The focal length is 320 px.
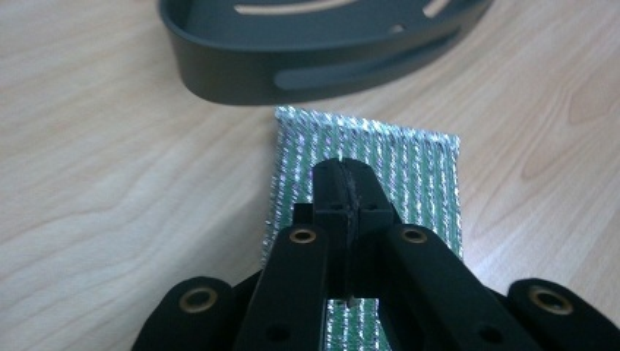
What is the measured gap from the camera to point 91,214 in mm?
136

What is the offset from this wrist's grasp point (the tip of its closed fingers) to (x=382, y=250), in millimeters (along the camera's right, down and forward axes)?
(8, 11, -36)

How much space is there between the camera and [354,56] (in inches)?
5.88

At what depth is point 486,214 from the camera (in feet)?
0.53

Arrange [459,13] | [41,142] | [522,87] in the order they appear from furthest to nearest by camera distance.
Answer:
1. [522,87]
2. [459,13]
3. [41,142]

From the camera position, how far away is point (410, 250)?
0.07 m

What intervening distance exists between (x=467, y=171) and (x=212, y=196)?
13.1 centimetres

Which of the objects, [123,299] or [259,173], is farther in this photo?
[259,173]

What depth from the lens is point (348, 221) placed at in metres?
0.08

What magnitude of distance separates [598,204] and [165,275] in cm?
22.2

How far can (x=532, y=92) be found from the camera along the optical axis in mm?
198

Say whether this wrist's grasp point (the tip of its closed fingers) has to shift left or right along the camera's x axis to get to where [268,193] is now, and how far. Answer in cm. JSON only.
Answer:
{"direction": "left", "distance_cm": 2.9}

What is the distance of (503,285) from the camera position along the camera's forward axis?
0.15 metres

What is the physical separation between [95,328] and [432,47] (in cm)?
21.5

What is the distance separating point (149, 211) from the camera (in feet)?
0.46

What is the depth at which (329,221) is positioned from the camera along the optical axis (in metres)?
0.08

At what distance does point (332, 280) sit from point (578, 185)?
0.17m

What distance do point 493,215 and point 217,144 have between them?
0.14 metres

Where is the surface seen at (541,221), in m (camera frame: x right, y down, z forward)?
(0.120, 0.024, 0.163)

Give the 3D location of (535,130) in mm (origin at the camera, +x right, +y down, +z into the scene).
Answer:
(133, -27, 186)

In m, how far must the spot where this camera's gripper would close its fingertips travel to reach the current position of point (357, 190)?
0.02

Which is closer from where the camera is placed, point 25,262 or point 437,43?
point 25,262

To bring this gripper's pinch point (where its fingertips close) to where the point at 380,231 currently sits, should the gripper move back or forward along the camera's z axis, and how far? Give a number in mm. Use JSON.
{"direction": "back", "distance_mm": 31}

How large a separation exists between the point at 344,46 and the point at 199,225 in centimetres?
10.2

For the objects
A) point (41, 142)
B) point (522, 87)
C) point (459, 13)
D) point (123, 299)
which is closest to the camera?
point (123, 299)

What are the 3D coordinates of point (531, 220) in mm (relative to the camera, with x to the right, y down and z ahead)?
(114, 23, 162)

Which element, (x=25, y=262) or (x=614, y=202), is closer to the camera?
(x=25, y=262)
